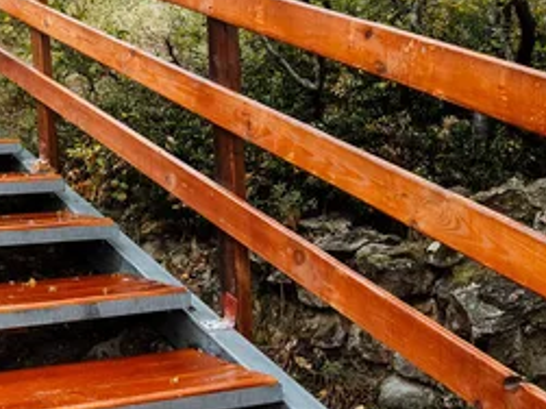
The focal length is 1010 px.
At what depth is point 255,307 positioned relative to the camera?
420 centimetres

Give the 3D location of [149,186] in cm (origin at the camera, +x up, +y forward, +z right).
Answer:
(9, 481, -60)

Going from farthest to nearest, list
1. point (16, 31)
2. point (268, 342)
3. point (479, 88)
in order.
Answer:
point (16, 31) > point (268, 342) > point (479, 88)

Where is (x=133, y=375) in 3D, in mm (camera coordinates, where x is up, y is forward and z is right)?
(-452, 2641, -369)

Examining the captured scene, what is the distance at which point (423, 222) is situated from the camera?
85.4 inches

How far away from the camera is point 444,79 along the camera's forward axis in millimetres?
2098

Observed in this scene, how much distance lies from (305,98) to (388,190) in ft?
9.71

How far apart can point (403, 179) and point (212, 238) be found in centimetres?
252

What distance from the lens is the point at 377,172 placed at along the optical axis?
7.54 ft

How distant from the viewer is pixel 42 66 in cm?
397

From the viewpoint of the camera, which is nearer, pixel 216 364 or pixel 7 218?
pixel 216 364

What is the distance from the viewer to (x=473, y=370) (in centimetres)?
205

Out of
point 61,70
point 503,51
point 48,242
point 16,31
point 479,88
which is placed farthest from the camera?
point 16,31

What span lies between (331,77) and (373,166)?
2938 mm

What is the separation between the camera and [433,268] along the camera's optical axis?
12.5ft

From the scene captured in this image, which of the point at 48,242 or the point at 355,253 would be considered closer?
the point at 48,242

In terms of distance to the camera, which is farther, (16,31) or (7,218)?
(16,31)

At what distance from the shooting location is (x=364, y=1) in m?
5.24

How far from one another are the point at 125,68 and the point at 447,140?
2025 mm

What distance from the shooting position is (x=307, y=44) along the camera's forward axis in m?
2.50

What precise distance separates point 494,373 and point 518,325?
4.40ft

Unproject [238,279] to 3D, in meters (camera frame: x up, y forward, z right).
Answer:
(-0.22, 2.94, -0.10)

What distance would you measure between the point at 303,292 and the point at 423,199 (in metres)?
2.00
